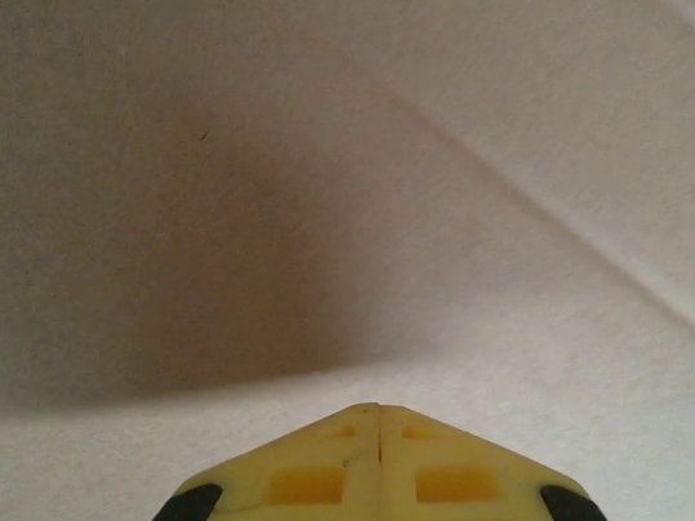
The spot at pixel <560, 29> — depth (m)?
0.104 meters

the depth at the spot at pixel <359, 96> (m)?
0.103 meters

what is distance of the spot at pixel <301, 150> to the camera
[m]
0.104 meters

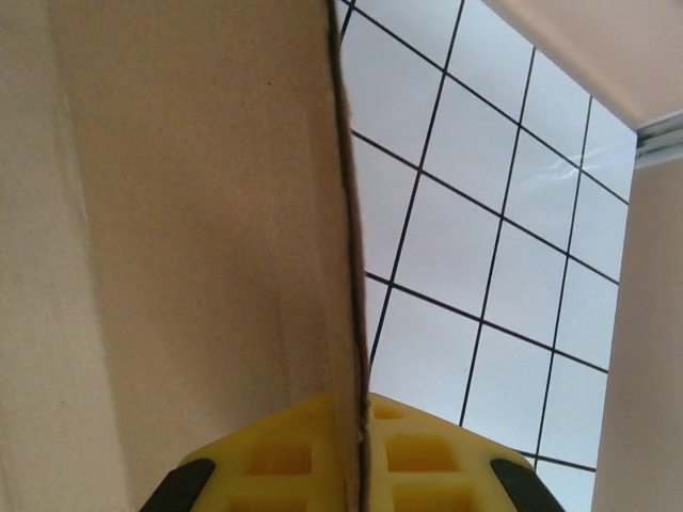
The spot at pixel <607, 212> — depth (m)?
0.474 meters

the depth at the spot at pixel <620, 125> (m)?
0.503 meters

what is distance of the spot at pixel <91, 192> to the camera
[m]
0.202 meters

